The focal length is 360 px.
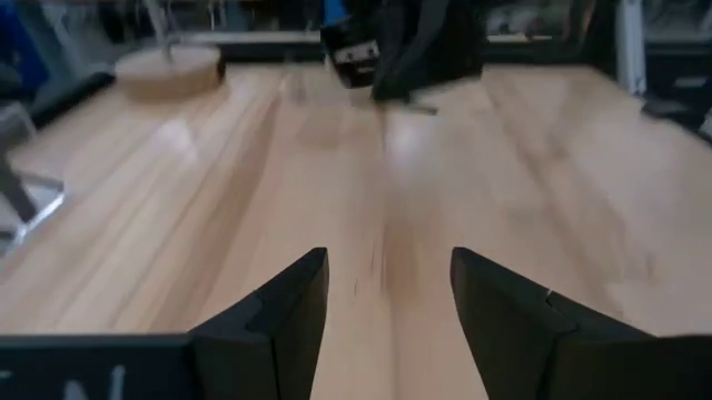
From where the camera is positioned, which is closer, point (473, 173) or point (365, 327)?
point (365, 327)

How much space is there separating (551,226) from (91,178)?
1.301 feet

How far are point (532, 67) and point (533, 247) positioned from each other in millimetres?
413

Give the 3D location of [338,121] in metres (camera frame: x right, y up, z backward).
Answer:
(-0.023, 0.093, -0.412)

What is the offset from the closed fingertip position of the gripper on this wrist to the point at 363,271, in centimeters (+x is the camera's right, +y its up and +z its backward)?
(-0.7, -2.6, -13.0)

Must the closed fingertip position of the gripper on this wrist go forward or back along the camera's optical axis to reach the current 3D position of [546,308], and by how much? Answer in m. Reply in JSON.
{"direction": "back", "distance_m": 0.043}

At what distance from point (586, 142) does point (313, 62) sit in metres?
0.40

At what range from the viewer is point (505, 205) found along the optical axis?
0.29m

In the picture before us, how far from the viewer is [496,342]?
0.257 feet

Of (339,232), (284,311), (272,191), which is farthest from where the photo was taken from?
(272,191)

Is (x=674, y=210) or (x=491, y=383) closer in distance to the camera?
(x=491, y=383)

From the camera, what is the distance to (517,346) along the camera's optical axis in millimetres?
70

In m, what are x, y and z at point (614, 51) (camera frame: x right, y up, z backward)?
(0.372, 0.221, -0.519)

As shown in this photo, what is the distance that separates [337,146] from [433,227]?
146 millimetres

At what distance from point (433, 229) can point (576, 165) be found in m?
0.17

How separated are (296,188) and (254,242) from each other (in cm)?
7.0

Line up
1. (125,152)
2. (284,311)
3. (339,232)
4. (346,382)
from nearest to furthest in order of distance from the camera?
(284,311) → (346,382) → (339,232) → (125,152)

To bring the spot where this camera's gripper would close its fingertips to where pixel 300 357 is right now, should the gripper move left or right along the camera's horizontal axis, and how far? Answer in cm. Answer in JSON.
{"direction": "left", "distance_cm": 2.2}

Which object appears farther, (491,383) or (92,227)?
(92,227)

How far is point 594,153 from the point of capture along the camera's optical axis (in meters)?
0.35

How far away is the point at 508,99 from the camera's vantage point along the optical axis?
18.02 inches

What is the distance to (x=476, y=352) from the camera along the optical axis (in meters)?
0.09

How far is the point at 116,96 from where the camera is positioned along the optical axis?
1.563 feet

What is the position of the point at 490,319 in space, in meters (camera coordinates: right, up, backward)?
(0.029, -0.026, -0.081)

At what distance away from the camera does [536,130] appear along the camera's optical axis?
1.287 ft

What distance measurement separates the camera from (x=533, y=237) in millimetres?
263

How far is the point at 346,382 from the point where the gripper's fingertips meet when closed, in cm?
10.4
